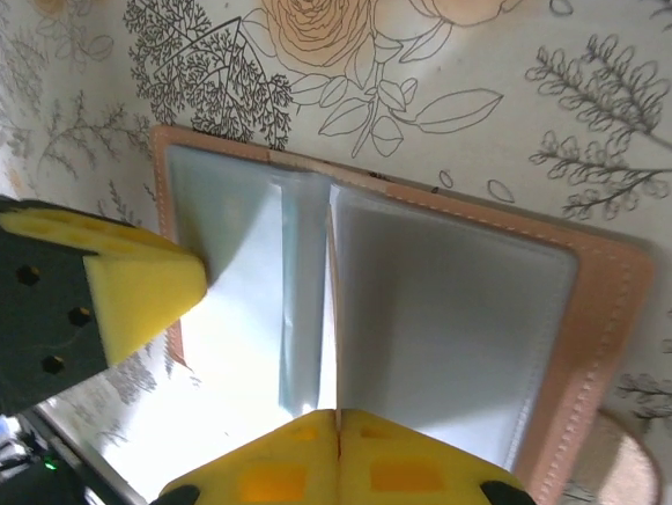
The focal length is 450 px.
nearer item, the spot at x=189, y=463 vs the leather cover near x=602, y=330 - the leather cover near x=602, y=330
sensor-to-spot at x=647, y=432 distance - 98 mm
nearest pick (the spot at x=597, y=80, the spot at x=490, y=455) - the spot at x=597, y=80
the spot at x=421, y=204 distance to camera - 109 mm
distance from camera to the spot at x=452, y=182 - 108 mm
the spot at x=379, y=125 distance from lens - 115 mm
